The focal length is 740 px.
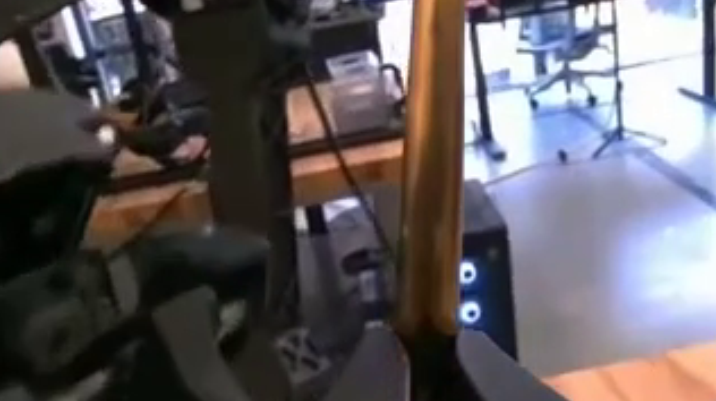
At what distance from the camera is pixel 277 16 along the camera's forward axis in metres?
0.432

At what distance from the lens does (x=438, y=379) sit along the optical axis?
9.4 centimetres

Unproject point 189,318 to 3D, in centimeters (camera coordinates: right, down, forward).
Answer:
(-5.0, 3.5, 22.0)

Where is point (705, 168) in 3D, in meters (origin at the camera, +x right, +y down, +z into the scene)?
(1.736, -0.156, 3.660)

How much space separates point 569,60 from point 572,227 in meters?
1.816

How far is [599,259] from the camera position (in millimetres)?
2903

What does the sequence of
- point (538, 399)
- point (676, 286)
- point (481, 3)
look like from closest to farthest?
point (538, 399) → point (676, 286) → point (481, 3)

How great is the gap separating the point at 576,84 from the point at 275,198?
15.880 feet

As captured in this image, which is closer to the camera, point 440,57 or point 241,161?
point 440,57

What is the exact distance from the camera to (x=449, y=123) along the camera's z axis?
0.104m

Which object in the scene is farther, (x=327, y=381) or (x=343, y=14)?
(x=343, y=14)

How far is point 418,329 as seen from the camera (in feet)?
0.328

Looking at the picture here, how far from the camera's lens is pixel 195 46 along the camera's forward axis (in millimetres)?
436

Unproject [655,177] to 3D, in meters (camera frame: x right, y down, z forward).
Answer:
(1.490, -0.110, 3.671)

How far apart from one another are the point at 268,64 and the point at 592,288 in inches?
96.58

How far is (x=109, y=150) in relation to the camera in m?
0.208

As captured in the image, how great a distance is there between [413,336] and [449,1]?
0.049 metres

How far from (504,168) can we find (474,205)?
2.063 meters

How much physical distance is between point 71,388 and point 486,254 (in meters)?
1.861

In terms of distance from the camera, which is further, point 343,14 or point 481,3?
point 481,3

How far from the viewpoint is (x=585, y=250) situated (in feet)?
9.836

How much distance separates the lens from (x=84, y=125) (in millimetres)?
208

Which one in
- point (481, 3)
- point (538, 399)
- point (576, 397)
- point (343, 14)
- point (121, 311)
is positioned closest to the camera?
point (538, 399)
